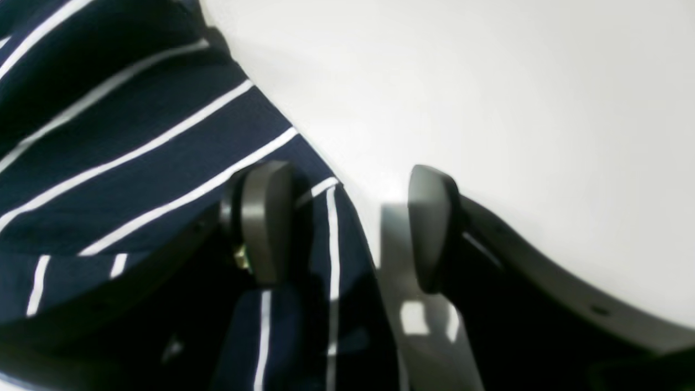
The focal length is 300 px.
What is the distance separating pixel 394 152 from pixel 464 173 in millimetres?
30

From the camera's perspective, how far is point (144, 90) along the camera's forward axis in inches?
4.83

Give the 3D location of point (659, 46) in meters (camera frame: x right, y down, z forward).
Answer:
(0.136, -0.065, 0.129)

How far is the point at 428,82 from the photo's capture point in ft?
0.422

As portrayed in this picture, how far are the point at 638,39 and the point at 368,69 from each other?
11.9 cm

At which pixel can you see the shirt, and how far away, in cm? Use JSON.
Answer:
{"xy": [130, 161], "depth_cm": 11.3}

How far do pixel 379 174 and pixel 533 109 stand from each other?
0.071 m

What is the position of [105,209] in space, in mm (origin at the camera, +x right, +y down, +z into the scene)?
(-89, 5, 110)

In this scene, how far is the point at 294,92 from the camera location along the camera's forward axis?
0.423 ft

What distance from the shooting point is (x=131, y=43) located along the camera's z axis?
0.397 ft

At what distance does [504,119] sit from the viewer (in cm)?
12.8

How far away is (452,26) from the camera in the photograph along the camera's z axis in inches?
5.15

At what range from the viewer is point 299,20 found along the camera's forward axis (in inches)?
5.14

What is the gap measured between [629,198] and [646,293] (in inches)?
1.52

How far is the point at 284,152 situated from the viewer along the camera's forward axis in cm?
11.7
